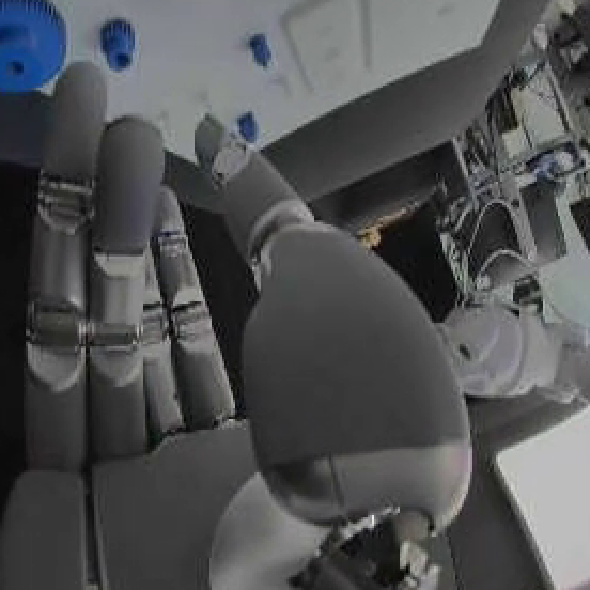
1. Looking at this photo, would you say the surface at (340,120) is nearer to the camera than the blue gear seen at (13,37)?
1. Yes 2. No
2
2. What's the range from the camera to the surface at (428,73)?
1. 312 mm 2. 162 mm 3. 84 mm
1
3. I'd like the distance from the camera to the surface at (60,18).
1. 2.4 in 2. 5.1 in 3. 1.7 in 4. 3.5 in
4
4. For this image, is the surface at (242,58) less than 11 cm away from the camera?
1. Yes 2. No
2
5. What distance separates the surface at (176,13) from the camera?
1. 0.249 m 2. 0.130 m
2
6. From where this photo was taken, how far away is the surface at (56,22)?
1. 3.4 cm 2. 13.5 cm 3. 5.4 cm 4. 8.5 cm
4
